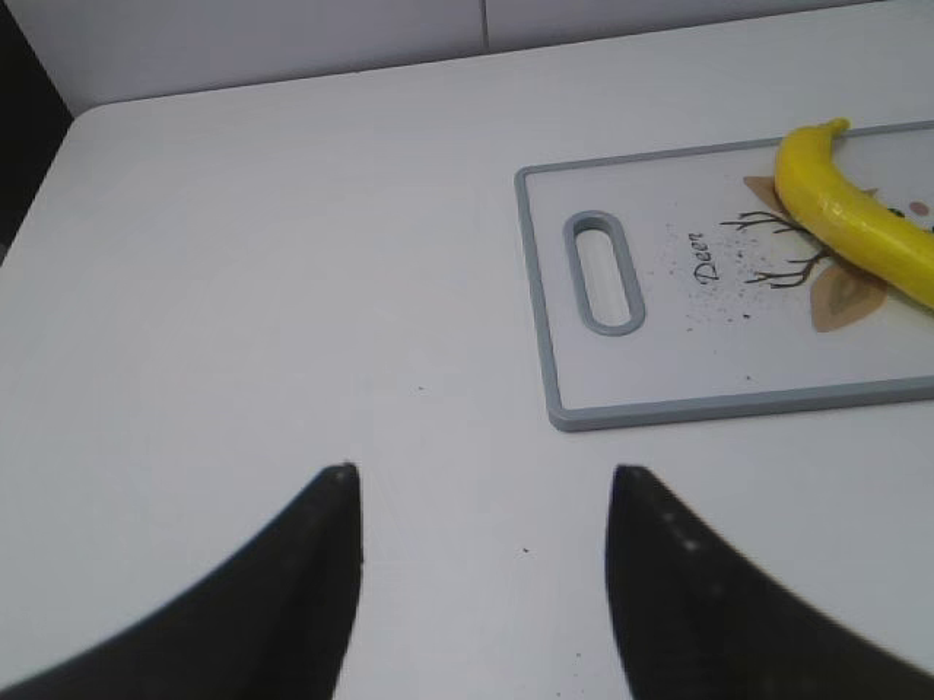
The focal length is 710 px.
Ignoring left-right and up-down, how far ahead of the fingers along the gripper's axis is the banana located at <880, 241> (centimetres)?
30.6 cm
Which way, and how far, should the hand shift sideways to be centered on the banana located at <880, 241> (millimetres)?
231 mm to the right
